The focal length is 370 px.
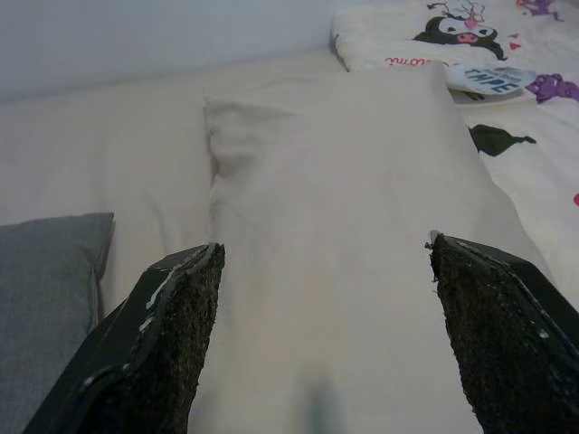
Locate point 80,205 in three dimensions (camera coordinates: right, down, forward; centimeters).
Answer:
(-31.0, -1.7, 53.5)

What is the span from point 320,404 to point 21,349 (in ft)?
0.81

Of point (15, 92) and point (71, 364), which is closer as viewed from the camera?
point (71, 364)

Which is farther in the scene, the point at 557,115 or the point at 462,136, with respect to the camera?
the point at 557,115

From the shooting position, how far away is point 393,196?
312 mm

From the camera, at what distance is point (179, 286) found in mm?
76

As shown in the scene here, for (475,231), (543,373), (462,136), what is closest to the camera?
(543,373)

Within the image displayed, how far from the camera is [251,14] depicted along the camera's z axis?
82.8cm

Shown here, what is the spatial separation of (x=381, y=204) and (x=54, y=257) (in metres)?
0.33

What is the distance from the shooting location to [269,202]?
13.00 inches

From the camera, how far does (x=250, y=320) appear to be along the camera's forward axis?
0.27m

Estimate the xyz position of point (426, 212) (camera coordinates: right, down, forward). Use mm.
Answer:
(109, -4, 301)

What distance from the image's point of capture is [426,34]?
0.83 m

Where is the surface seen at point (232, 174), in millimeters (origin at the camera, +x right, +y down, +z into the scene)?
(-71, -49, 427)

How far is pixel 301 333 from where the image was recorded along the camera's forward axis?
25.0 centimetres

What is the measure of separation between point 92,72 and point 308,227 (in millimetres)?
787

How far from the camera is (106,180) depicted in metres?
0.57

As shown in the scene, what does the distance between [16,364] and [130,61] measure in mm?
736

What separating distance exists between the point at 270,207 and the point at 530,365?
0.891 ft

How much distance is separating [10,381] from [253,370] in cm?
19.3

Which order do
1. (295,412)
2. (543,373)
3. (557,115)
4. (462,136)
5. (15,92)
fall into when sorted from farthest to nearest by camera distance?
(15,92)
(557,115)
(462,136)
(295,412)
(543,373)

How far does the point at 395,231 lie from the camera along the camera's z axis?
0.946 feet

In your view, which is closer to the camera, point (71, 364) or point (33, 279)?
point (71, 364)
